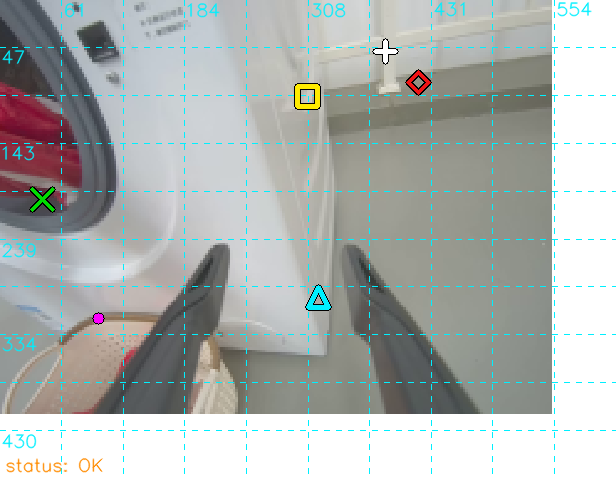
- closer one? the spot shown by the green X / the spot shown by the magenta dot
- the spot shown by the green X
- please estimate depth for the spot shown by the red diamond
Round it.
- 43 inches
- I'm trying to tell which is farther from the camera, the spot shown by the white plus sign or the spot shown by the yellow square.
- the spot shown by the white plus sign
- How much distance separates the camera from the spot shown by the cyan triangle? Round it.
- 15 inches
